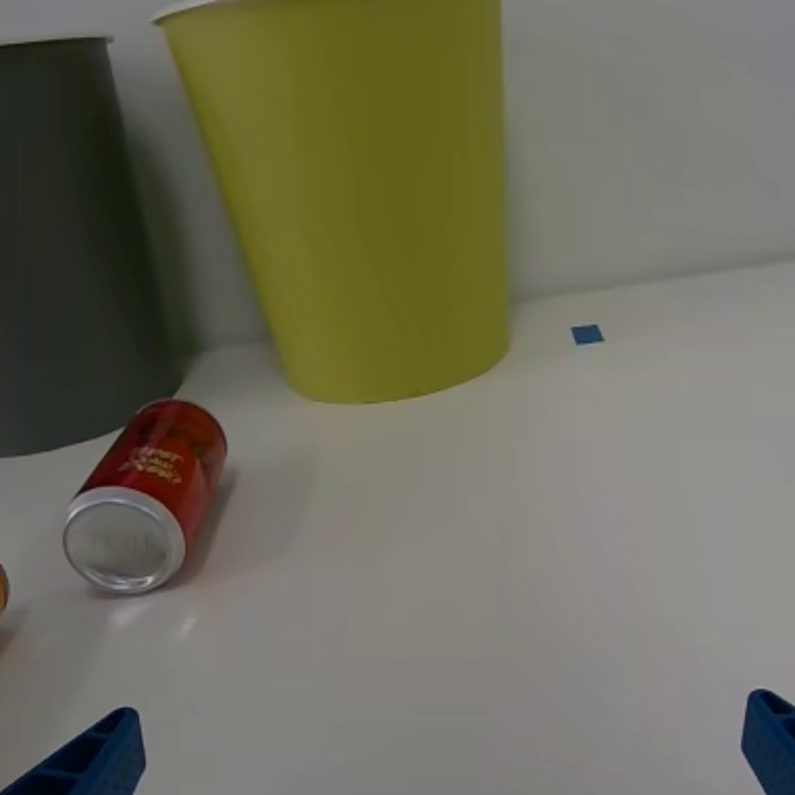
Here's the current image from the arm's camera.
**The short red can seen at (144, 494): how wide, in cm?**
5.2 centimetres

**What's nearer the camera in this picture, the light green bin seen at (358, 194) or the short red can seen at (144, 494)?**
The short red can

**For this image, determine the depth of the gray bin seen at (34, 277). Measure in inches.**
18.8 inches

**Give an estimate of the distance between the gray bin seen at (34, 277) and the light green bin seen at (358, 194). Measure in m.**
0.201 metres

